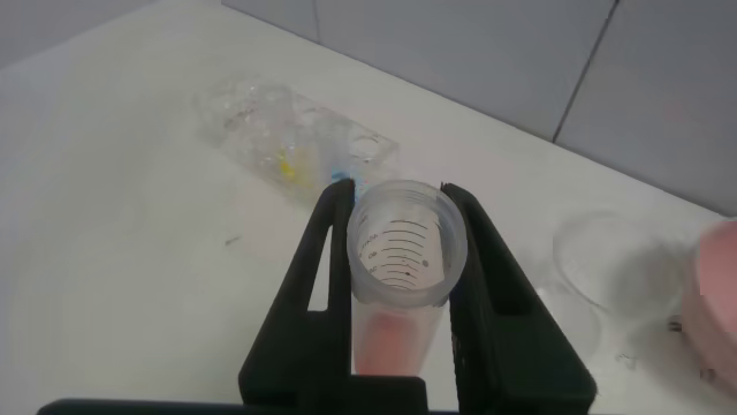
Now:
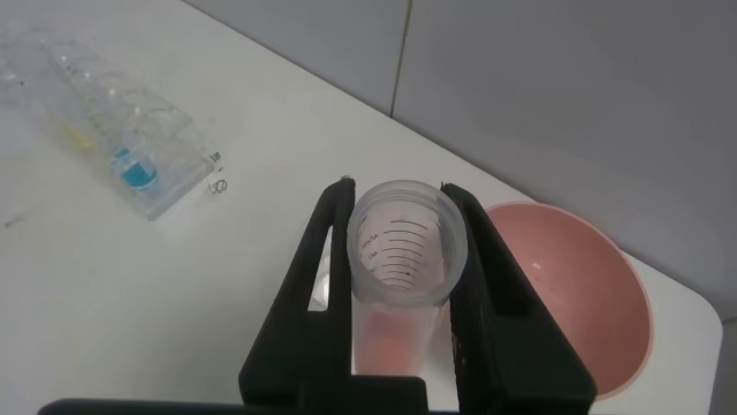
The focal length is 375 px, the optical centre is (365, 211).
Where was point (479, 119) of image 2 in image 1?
[671, 140]
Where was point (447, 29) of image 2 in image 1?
[647, 53]
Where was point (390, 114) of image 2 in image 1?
[554, 140]
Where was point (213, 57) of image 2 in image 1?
[373, 96]
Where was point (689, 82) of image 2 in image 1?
out of view
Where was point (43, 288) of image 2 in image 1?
[265, 300]
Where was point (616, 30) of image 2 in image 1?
out of view
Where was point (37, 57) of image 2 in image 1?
[225, 104]
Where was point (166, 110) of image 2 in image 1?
[371, 138]
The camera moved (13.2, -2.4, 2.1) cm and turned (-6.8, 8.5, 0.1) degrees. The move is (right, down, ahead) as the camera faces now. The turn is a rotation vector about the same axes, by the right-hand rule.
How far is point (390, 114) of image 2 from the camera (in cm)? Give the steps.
Match in image 1: (554, 140)
Lens distortion: small
Corrected for the turn = (554, 140) rotated by (6.8, -8.5, -0.1) degrees = (493, 98)
Shift in x = 493 - 390 = 103 px
Pixels from centre = 493 - 365 = 128 px
Depth = (focal length × move right - pixels from centre × move ahead) / shift = (375 × 13.2 - 128 × 2.1) / 103 = (4950 - 268.8) / 103 = 4681.2 / 103 = 45.4 cm
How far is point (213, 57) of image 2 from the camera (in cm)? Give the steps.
Match in image 1: (373, 96)
Lens distortion: small
Corrected for the turn = (373, 96) rotated by (6.8, -8.5, -0.1) degrees = (316, 44)
Shift in x = 316 - 213 = 103 px
Pixels from centre = 316 - 365 = -49 px
Depth = (focal length × move right - pixels from centre × move ahead) / shift = (375 × 13.2 - (-49) × 2.1) / 103 = (4950 - (-102.9)) / 103 = 5052.9 / 103 = 49.1 cm
